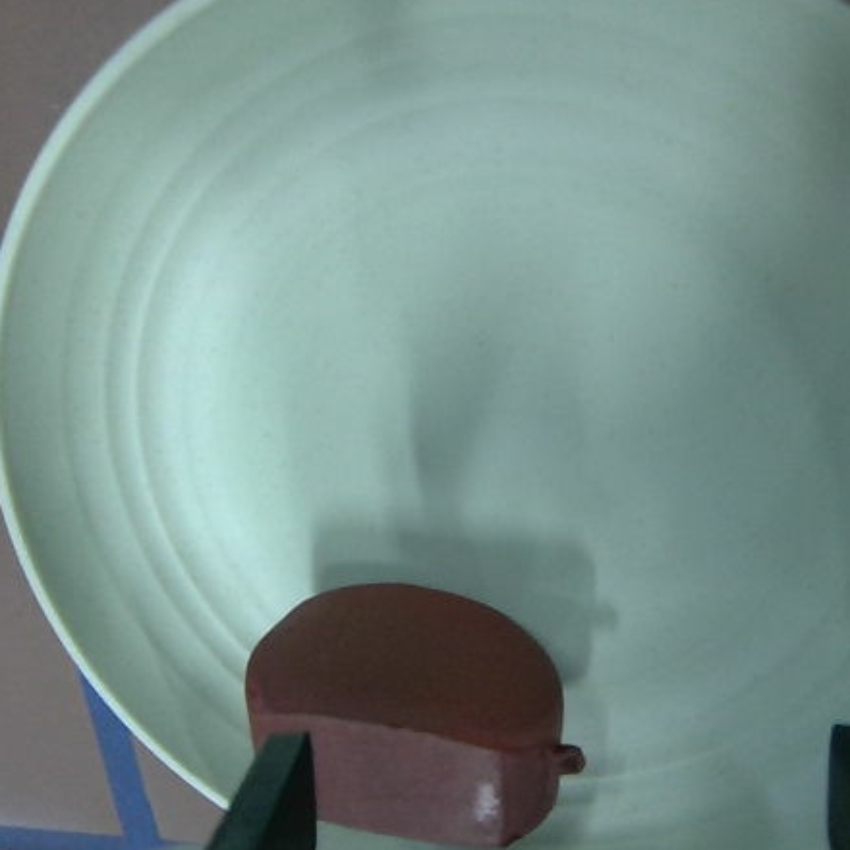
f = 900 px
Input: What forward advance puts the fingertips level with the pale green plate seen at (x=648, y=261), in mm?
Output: 6 mm
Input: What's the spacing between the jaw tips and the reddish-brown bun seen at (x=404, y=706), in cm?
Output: 3.0 cm
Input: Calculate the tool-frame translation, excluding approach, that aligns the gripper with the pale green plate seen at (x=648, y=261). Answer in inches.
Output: 0.6 in to the right and 3.5 in up
